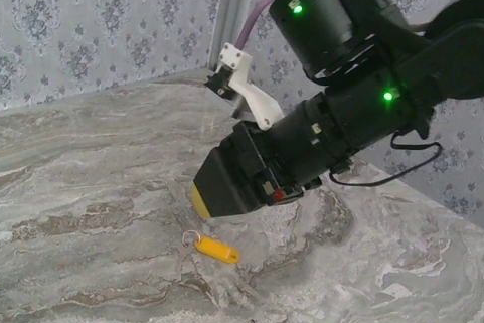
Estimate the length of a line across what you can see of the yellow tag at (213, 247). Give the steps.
Physical size ≈ 4.7 cm
Opposite edges: (197, 241), (239, 259)
Apparent size = sqrt((239 - 197)^2 + (259 - 241)^2) = 46 px
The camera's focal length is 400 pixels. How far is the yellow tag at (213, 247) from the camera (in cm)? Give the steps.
Distance = focal length * physical size / apparent size = 400 * 4.7 / 46 = 40.9 cm
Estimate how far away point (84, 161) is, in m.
0.47
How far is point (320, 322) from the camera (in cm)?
37.7
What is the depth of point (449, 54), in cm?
22.5
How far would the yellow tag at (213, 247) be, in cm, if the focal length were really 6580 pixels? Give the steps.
Distance = focal length * physical size / apparent size = 6580 * 4.7 / 46 = 672.3 cm
